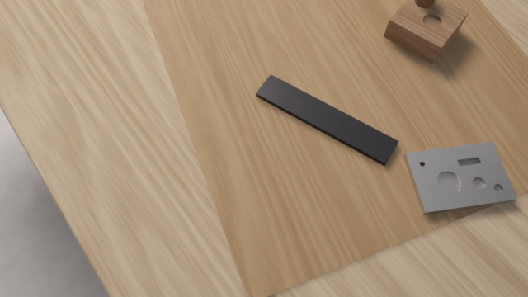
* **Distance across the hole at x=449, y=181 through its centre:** 25 mm
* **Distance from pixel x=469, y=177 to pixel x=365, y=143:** 111 mm
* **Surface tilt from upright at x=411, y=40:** 0 deg
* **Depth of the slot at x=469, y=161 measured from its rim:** 6 mm
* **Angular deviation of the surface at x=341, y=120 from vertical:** 90 deg
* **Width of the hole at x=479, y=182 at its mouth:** 13 mm
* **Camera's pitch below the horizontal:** 62 deg
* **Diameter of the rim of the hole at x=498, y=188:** 9 mm
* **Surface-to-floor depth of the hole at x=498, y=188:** 5 mm
